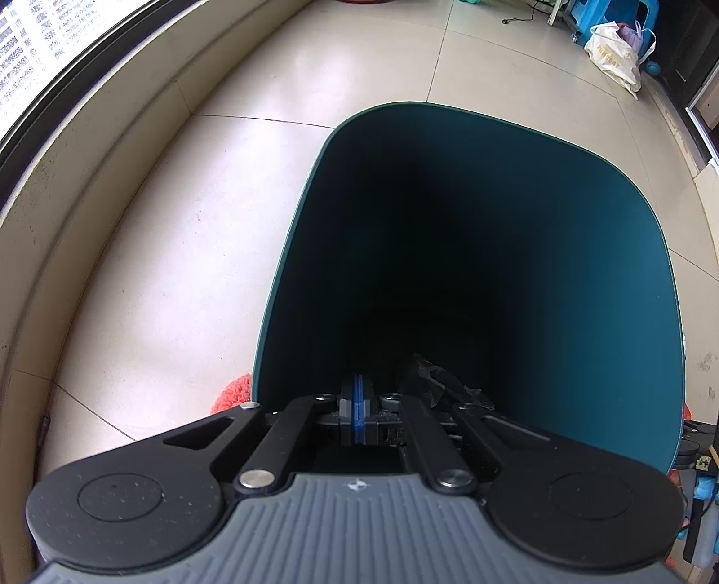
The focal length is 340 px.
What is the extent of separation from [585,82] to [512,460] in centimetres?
112.4

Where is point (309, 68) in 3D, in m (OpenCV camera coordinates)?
(-0.103, -0.491, 0.596)

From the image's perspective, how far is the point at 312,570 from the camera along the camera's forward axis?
1.47 inches

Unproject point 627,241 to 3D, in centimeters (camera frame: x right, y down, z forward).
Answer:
(18.3, -3.7, 17.1)

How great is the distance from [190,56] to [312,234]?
24.18 inches

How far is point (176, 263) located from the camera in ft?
1.393

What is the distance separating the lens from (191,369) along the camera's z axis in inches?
14.77

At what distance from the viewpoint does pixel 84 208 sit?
0.371m

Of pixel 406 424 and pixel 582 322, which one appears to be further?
pixel 582 322

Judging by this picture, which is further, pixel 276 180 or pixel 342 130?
pixel 276 180

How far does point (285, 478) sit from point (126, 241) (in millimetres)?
532

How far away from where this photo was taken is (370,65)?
23.81 inches

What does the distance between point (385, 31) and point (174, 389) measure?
3.056ft

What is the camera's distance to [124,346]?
0.380 metres

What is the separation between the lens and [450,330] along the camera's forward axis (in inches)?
15.15

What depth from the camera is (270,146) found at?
505 millimetres
